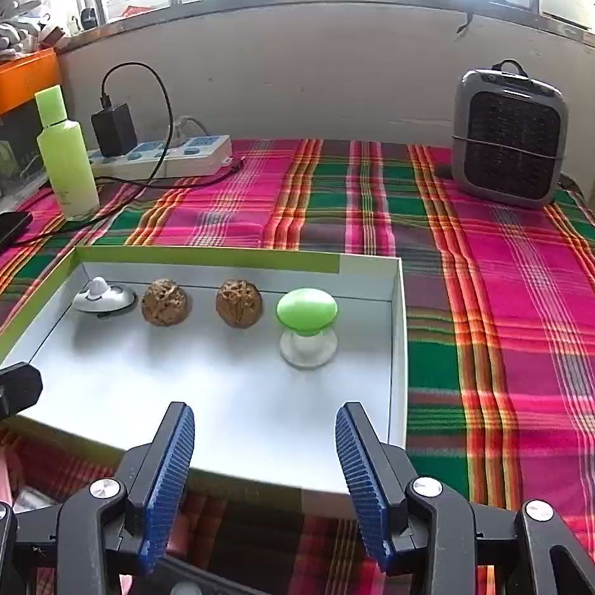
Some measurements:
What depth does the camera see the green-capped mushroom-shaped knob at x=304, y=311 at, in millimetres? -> Seen from the camera, the green-capped mushroom-shaped knob at x=304, y=311 lies at a depth of 204 mm.
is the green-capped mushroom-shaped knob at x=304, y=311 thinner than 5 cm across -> yep
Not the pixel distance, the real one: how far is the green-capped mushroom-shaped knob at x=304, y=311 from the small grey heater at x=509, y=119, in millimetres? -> The green-capped mushroom-shaped knob at x=304, y=311 and the small grey heater at x=509, y=119 sit about 282 mm from each other.
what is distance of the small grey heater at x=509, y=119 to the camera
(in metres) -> The small grey heater at x=509, y=119 sits 0.274 m from the camera.
